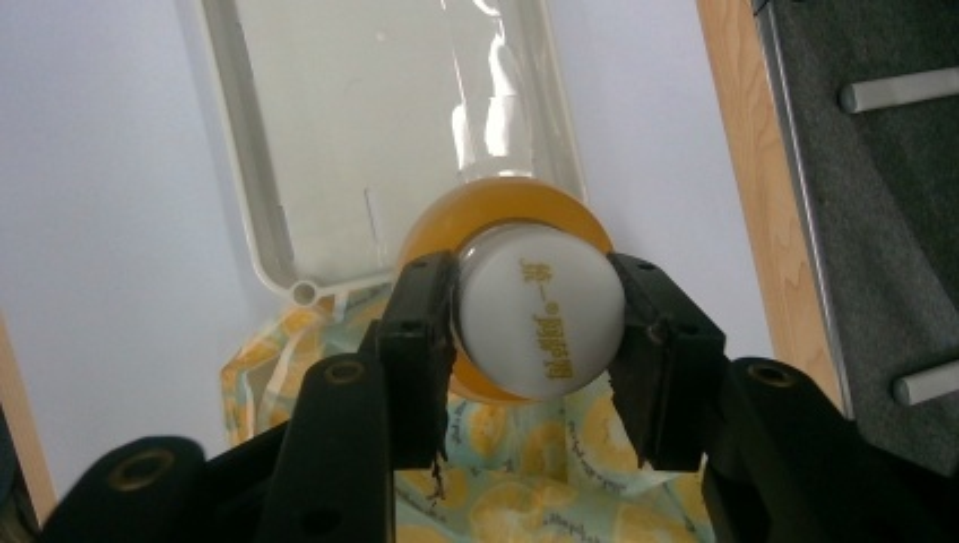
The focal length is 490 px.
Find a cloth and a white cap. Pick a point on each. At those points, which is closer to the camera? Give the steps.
Cloth: pixel (543, 478), depth ~ 29.3 cm
White cap: pixel (541, 299), depth ~ 8.8 cm
Comparison: 8.8 < 29.3
Answer: white cap
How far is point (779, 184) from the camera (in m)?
0.42
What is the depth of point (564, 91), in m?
0.32
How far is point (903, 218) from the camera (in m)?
1.21
